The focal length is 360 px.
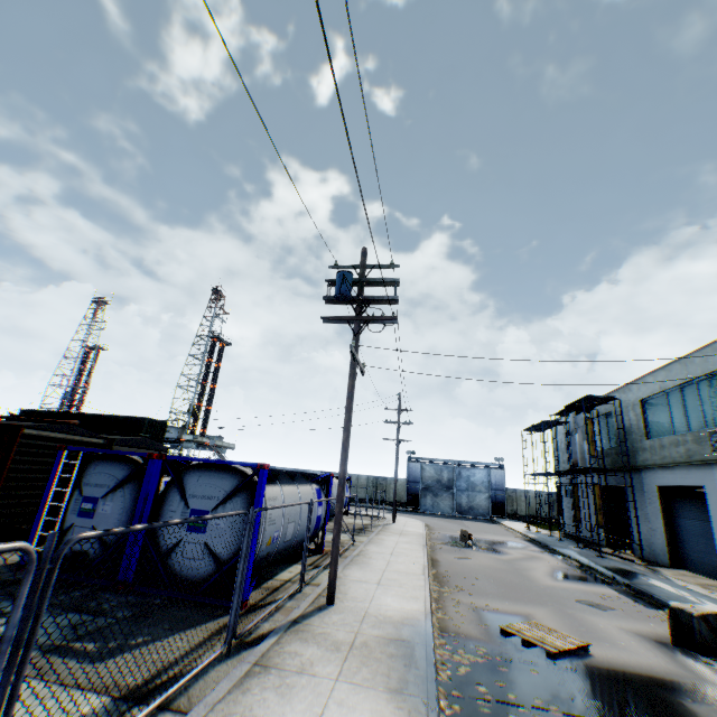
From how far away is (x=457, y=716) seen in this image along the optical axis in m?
5.10

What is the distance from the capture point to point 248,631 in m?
6.68

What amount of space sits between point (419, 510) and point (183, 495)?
129ft

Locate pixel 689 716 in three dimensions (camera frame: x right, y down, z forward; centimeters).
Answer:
(520, 562, 563)

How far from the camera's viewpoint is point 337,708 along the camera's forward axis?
4691 millimetres

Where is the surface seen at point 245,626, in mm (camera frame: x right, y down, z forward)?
(-2013, 4798, 6410)

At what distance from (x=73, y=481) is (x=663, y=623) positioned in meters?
16.5

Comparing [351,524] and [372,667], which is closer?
[372,667]

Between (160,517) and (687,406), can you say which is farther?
(687,406)

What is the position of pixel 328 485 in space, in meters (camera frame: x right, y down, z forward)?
(-1.22, 5.22, 14.73)

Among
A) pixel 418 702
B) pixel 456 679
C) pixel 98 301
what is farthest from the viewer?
pixel 98 301

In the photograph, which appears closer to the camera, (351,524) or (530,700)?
(530,700)

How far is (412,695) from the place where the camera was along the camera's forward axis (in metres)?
5.15

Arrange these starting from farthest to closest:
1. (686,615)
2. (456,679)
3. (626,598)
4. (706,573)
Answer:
(706,573), (626,598), (686,615), (456,679)

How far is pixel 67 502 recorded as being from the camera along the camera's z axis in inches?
362

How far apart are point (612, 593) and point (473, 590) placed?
5.67 meters

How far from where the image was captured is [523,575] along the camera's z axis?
47.2 feet

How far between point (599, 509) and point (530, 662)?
56.3 feet

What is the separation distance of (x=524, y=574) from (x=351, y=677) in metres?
12.1

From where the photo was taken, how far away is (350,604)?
28.2 feet

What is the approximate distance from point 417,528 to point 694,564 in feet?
47.2

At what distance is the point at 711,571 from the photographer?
16.1m

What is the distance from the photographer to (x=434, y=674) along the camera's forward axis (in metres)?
5.75
